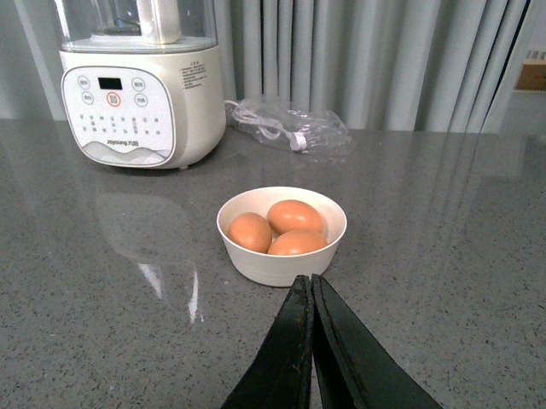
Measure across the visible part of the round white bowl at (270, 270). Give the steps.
True size ≈ 11.6 cm
Opposite edges: (229, 254), (342, 209)
Size in pixels = √((342 − 229)² + (254 − 209)²) = 122 px
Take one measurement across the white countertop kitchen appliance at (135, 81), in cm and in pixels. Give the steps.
True size ≈ 21.3 cm
Opposite edges: (61, 87), (220, 76)
Size in pixels = √((220 − 61)² + (87 − 76)²) = 159 px
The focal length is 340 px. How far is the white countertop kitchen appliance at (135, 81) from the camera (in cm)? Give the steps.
Distance = focal length × true size / size in pixels = 340 × 21.3 / 159 = 45.5 cm
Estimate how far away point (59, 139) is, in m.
0.626
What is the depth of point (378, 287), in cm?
30.3
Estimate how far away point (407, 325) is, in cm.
26.8
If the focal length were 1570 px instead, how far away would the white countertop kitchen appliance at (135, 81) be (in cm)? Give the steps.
Distance = focal length × true size / size in pixels = 1570 × 21.3 / 159 = 210.3 cm
